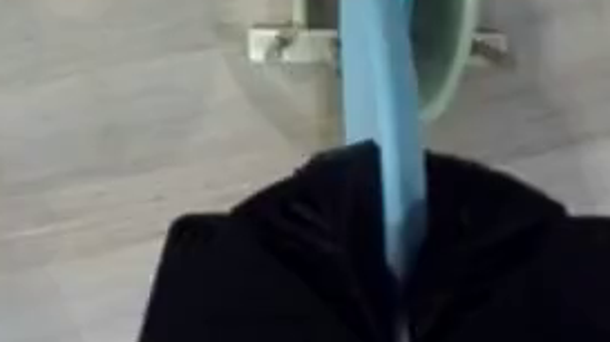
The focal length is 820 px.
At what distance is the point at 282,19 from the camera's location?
40.4 cm

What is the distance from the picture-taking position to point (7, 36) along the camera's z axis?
0.406m

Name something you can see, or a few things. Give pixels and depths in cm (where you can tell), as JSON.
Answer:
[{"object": "pale sky blue plate", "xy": [383, 30]}, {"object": "dish rack", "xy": [275, 45], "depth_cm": 39.4}]

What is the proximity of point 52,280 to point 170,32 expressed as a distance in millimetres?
142

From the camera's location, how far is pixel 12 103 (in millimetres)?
414

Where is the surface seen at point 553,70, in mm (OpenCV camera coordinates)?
(129, -52, 411)

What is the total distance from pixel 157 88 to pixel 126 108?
18 millimetres

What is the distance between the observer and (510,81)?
41.3 centimetres

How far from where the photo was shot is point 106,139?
1.375 feet

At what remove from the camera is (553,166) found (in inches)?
16.73

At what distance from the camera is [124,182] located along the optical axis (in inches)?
16.73

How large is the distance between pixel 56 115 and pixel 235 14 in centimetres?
10.1

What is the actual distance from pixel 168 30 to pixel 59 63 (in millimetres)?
55

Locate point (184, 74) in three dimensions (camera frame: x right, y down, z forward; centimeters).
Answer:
(-5.9, -4.8, 41.1)

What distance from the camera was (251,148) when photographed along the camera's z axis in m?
0.421
